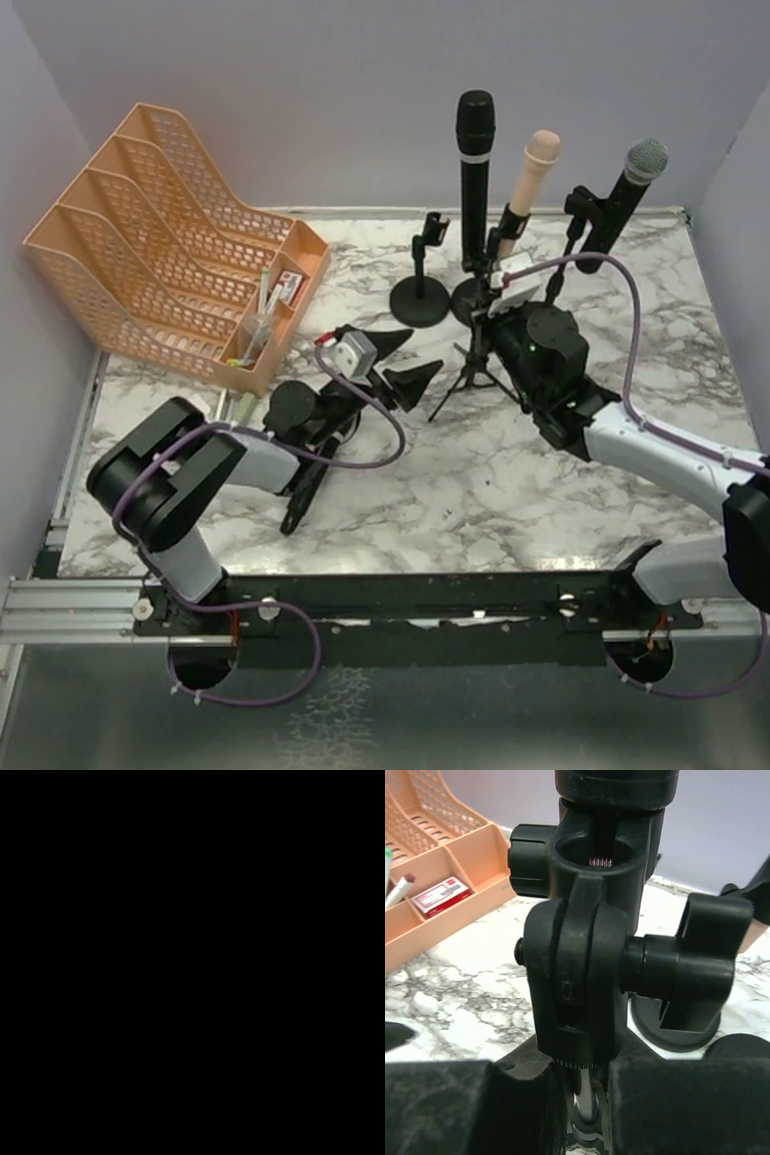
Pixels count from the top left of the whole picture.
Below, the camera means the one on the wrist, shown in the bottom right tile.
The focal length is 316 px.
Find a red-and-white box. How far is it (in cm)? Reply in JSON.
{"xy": [439, 899], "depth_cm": 42.9}
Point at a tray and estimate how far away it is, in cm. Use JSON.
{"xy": [394, 942], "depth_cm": 38.2}
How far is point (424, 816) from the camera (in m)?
0.605
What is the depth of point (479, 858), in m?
0.478
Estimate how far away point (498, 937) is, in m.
0.451
